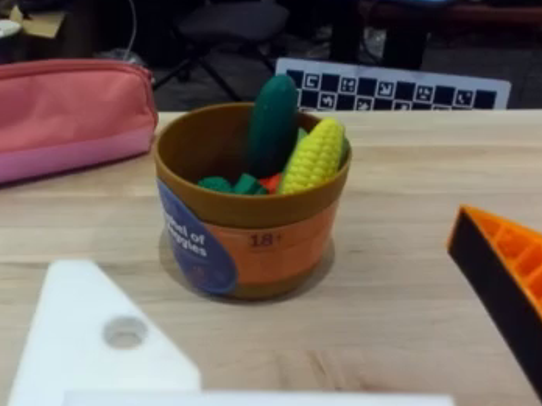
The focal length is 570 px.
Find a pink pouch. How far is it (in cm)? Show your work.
Location: (30, 120)
Opposite edges: (21, 62), (41, 176)
Span in the image = sqrt((41 - 21)**2 + (176 - 62)**2) = 116 px
Actual span ~ 10.9 cm
Distance from the camera = focal length * actual span / span in the image = 570 * 10.9 / 116 = 53.6 cm
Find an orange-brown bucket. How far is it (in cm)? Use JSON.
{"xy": [245, 213], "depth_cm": 35.6}
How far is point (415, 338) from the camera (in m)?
0.381
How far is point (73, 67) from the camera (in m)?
0.552
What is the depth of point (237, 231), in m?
0.365
